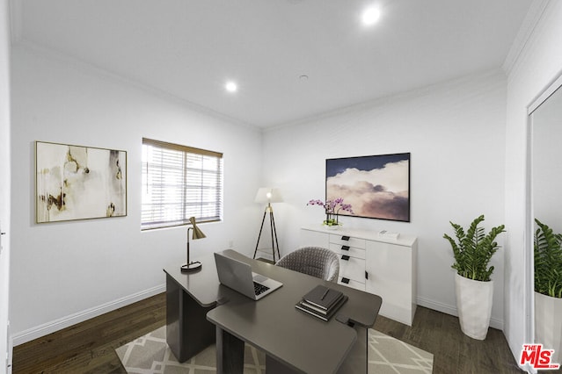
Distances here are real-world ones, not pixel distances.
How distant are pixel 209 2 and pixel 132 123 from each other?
5.75ft

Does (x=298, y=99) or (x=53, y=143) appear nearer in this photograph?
(x=53, y=143)

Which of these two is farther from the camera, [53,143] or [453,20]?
[53,143]

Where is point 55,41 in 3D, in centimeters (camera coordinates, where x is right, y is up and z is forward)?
(-195, 126, 190)

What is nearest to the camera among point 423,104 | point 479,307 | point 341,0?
point 341,0

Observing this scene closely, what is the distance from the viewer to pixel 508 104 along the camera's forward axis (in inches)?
83.5

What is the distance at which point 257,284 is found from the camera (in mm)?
1513

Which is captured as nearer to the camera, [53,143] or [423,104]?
[53,143]

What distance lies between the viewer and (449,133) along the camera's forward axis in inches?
97.2

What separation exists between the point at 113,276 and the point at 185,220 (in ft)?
3.40

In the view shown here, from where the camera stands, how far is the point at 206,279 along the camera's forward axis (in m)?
1.60

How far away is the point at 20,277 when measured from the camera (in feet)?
6.29

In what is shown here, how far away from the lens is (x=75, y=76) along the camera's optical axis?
2.17 meters

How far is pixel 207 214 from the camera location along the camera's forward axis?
354cm

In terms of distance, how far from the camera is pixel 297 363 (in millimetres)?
855

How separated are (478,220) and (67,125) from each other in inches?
158

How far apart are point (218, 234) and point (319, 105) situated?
2544 mm

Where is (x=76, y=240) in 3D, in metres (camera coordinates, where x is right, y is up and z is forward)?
(-2.06, -0.54, 2.20)

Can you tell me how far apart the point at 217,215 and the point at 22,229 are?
216cm

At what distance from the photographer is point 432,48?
190 cm

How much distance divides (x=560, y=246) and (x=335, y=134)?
2516 millimetres

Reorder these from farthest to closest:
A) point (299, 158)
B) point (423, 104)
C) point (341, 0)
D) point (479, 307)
point (299, 158)
point (423, 104)
point (479, 307)
point (341, 0)

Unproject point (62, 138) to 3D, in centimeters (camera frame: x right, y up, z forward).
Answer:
(-209, 47, 210)
